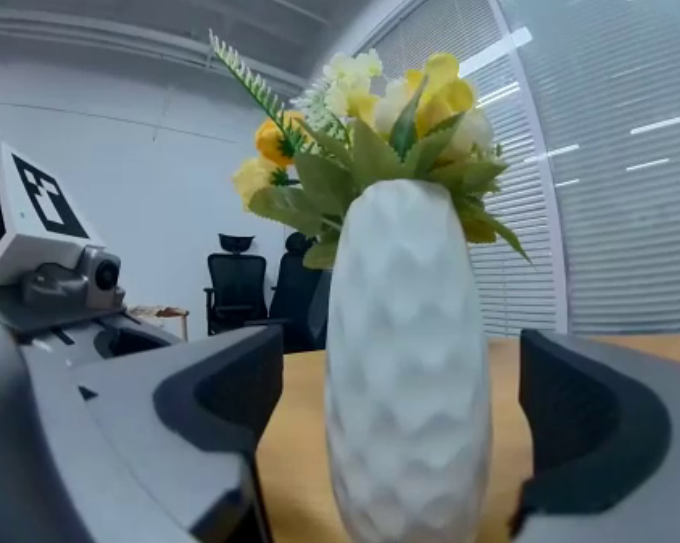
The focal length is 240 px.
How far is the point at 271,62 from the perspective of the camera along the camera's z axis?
2153 millimetres

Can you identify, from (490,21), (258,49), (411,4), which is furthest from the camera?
(258,49)

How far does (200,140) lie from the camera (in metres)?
2.09

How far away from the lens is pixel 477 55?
1.862ft

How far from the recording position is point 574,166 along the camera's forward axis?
0.40m

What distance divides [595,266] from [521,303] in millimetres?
230

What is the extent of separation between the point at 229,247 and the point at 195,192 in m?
0.60

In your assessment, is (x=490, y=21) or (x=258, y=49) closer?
(x=490, y=21)

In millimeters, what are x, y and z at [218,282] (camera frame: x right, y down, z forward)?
(-1014, 118, 2050)

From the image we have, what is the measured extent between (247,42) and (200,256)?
91.56 inches

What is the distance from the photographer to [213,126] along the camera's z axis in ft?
6.98

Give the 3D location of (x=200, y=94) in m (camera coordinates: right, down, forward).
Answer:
(-1.561, -1.712, 2.038)

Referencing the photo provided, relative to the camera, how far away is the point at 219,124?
7.066 ft

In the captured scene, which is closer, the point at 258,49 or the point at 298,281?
the point at 298,281

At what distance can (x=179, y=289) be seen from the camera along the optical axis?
2091 mm

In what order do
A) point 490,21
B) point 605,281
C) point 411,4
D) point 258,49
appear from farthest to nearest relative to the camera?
point 258,49 > point 411,4 > point 490,21 > point 605,281

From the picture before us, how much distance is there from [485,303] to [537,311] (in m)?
0.16

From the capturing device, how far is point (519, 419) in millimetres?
194

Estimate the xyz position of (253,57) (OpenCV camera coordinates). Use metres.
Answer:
(-1.099, -2.257, 2.059)

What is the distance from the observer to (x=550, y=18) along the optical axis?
1.009 ft

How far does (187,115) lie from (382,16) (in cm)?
206.2

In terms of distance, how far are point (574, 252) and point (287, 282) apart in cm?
153.3

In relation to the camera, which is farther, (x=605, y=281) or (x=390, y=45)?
(x=390, y=45)
